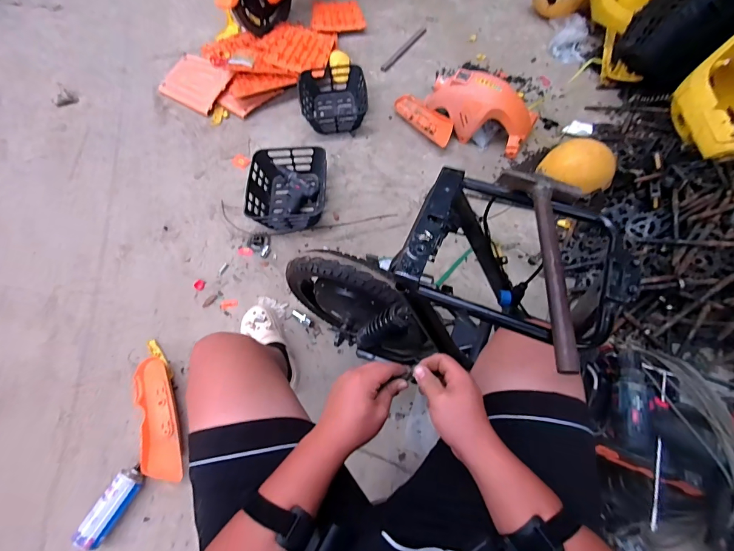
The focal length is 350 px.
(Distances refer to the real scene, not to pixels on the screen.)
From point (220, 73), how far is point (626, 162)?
181.4 centimetres

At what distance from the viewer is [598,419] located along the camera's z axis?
27.62 inches

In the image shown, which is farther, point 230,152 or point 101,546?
point 230,152

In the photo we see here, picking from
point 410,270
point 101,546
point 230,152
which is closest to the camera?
point 410,270

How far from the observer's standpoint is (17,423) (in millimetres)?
1041

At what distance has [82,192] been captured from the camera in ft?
5.017

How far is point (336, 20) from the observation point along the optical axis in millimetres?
2000

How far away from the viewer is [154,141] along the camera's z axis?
5.351ft

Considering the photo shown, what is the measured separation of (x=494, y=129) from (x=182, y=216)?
1.300 m

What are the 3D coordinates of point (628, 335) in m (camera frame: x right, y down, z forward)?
(0.806, 0.186, 1.084)

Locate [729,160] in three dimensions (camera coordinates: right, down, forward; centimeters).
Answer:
(114.7, -36.4, 111.2)

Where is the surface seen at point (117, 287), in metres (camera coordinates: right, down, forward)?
(-0.895, 0.045, 1.263)

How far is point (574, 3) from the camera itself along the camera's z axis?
1833mm

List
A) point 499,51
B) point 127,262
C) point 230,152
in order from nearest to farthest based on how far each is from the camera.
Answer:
point 127,262 → point 230,152 → point 499,51

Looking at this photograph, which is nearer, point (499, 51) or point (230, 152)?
point (230, 152)

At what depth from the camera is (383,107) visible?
5.333 feet

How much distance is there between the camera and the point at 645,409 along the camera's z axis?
2.114 ft

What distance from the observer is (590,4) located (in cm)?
178.5

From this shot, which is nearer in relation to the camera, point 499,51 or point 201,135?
point 201,135

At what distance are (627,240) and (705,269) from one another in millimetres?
207

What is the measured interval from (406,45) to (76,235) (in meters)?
1.819

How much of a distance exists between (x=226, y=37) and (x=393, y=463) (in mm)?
2356

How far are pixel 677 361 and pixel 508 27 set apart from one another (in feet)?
6.537
